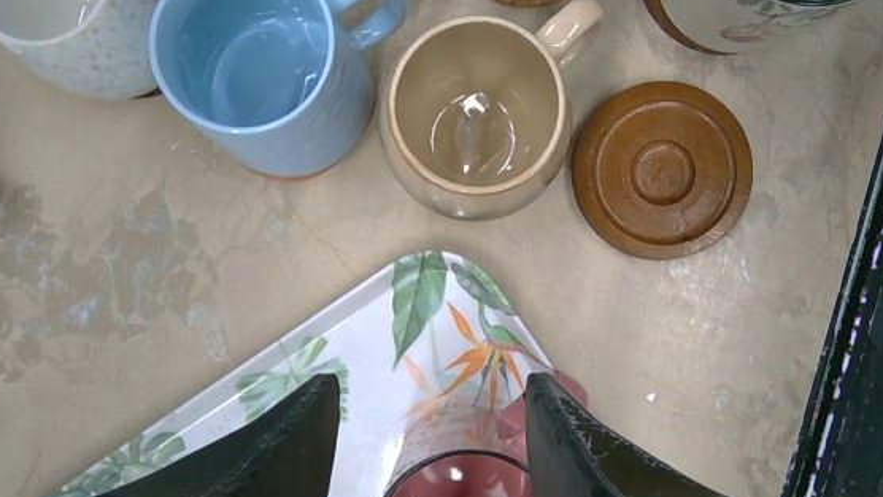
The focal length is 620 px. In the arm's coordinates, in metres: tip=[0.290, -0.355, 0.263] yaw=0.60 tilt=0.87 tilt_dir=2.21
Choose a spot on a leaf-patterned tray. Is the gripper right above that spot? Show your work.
Leaf-patterned tray: at (428, 331)
Going straight down, the gripper lands at: (465, 340)
Gap right in the image ≈ -0.023 m
Gap up in the image ≈ 0.006 m
Image right, in the arm's axes = (cos(yaw), sin(yaw)) = (cos(0.60), sin(0.60)) = (0.825, 0.565)
Image up, in the arm's axes = (-sin(yaw), cos(yaw)) = (-0.565, 0.825)
Move = gap right · image right + gap up · image up = -0.023 · (0.825, 0.565) + 0.006 · (-0.565, 0.825) = (-0.022, -0.008) m
New position = tip + move = (0.290, -0.355) + (-0.022, -0.008) = (0.268, -0.363) m
Distance to move = √((-0.022)² + (-0.008)²) = 0.023 m
Lined up (within 0.02 m)? 0.023 ≥ 0.02, so no
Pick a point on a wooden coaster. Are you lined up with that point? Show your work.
Wooden coaster: at (532, 0)
Going straight down, the gripper lands at: (465, 340)
Gap right in the image ≈ 0.042 m
Gap up in the image ≈ 0.211 m
Image right, in the arm's axes = (cos(yaw), sin(yaw)) = (cos(0.60), sin(0.60)) = (0.825, 0.565)
Image up, in the arm's axes = (-sin(yaw), cos(yaw)) = (-0.565, 0.825)
Move = gap right · image right + gap up · image up = 0.042 · (0.825, 0.565) + 0.211 · (-0.565, 0.825) = (-0.085, 0.198) m
New position = tip + move = (0.290, -0.355) + (-0.085, 0.198) = (0.205, -0.157) m
Distance to move = √((-0.085)² + 0.198²) = 0.215 m
Lined up (within 0.02 m)? 0.215 ≥ 0.02, so no
